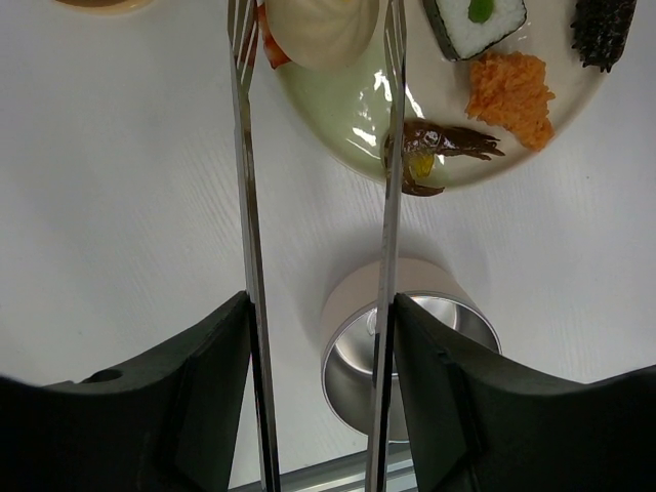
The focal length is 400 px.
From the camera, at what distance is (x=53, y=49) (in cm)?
22.9

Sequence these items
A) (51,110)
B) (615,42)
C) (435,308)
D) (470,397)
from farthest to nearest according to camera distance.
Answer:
1. (435,308)
2. (51,110)
3. (615,42)
4. (470,397)

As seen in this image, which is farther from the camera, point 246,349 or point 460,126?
point 460,126

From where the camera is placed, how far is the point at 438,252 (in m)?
0.29

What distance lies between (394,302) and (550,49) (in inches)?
8.01

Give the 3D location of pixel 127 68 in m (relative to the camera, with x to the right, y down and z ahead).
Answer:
(-0.120, -0.108, 0.235)

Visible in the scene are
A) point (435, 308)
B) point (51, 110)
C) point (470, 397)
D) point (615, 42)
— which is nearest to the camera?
point (470, 397)

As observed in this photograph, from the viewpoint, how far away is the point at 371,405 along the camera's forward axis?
0.29 metres

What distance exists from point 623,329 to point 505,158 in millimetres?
194

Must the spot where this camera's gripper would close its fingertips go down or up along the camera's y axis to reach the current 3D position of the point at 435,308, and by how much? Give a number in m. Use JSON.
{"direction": "down", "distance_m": 0.025}

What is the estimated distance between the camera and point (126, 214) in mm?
268

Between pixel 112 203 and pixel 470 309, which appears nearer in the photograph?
pixel 470 309

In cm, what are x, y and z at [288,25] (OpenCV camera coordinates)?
(-1.9, -10.7, 18.8)

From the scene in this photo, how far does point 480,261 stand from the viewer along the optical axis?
0.973 ft

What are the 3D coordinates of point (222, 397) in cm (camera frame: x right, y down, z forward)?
(-2.5, 3.5, 9.5)

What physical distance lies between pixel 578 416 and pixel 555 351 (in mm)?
338

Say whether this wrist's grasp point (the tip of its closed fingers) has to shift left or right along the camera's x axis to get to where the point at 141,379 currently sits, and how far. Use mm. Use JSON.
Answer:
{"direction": "left", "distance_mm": 30}

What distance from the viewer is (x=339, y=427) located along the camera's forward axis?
1.150 ft

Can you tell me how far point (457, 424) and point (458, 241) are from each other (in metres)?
0.23

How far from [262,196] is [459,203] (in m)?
0.14

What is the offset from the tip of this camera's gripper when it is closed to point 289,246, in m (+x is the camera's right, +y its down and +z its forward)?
(-0.026, -0.022, 0.134)

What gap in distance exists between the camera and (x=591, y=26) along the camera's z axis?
0.22m

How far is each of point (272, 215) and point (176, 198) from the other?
0.06m

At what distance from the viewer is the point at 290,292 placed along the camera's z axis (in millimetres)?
297

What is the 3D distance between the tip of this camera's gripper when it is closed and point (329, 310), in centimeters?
13.4

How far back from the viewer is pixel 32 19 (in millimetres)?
223
